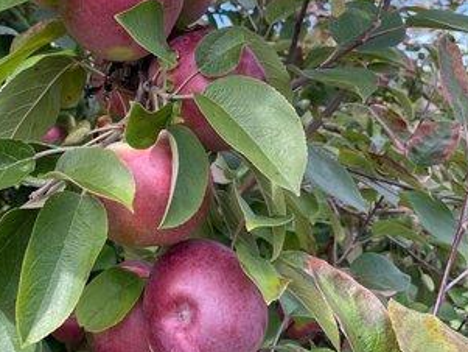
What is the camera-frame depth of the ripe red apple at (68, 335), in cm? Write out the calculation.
Opposite edges: (53, 339), (76, 317)
True size across the line of sight ≈ 3.4 cm
Size in the image = √((76 − 53)² + (339 − 317)²) = 32 px
Focal length ≈ 900 px
Depth = focal length × true size / size in the image = 900 × 3.4 / 32 = 95.6 cm
